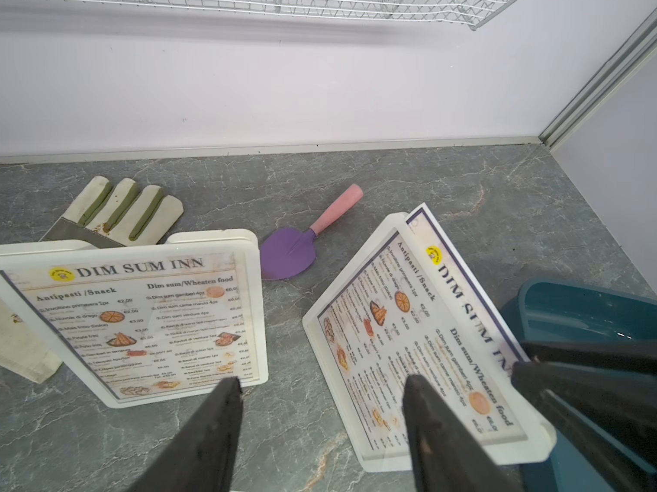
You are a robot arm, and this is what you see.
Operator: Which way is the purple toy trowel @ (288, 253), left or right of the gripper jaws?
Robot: Left.
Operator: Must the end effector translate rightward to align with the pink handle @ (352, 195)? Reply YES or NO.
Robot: YES.
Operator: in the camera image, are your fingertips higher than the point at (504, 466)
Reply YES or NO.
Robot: YES.
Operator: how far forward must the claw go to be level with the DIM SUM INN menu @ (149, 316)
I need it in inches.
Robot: Around 4.5in.
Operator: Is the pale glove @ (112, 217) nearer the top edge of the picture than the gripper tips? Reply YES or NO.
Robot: YES.
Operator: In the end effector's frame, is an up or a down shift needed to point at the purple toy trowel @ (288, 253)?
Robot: Down.
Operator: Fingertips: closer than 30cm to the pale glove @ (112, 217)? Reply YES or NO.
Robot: NO.
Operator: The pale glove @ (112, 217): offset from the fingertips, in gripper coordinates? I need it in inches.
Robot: Left 11.7in; down 3.5in; forward 12.8in.
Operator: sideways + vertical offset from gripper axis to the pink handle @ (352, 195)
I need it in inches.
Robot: Right 2.3in; down 3.2in.
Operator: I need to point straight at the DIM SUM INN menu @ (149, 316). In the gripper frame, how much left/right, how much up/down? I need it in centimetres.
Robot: Left 13.2cm; down 7.4cm.
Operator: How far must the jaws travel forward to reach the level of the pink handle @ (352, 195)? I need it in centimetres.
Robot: Around 38.3cm.
